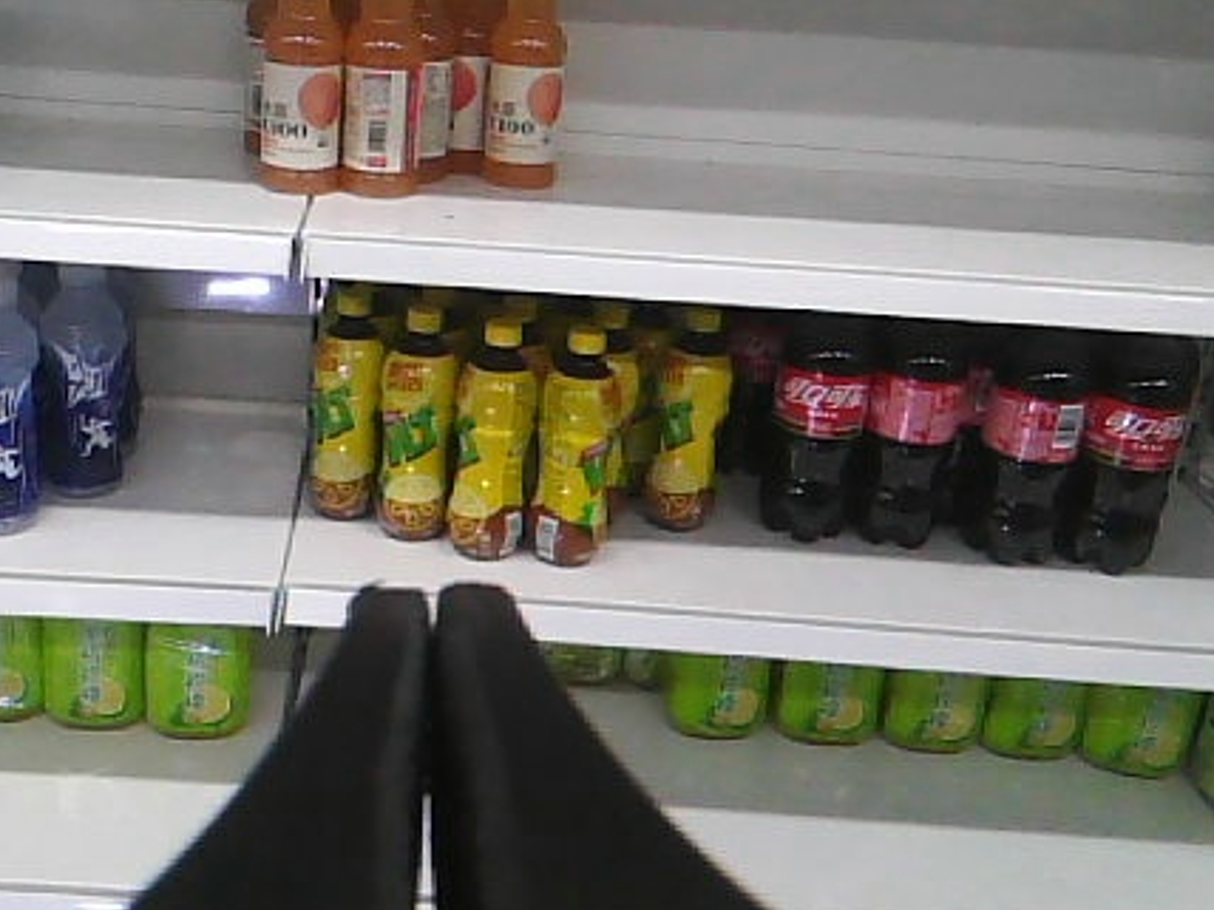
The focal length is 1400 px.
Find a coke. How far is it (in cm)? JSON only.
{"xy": [1116, 494], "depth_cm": 120.2}
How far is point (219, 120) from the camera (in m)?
1.33
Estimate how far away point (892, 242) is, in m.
1.10
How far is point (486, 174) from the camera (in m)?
1.20
